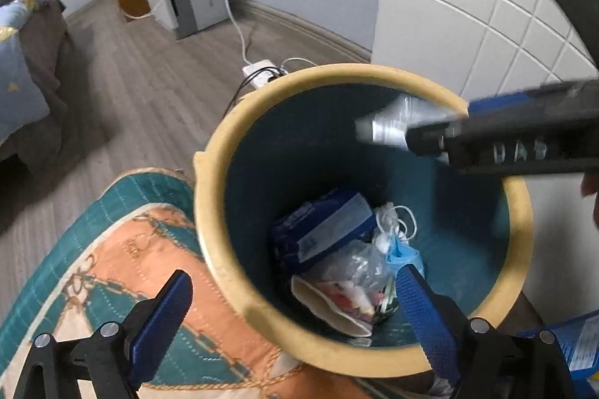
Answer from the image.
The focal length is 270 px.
I need the 3D location of the blue packet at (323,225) in the camera's coordinate frame (x right, y down, z forward). What is it in mm? Answer: [34, 36, 342]
Provide the 3D position vector of the blue face mask in the camera's frame, axes x right, y down, z forward, in mm. Answer: [121, 68, 296]
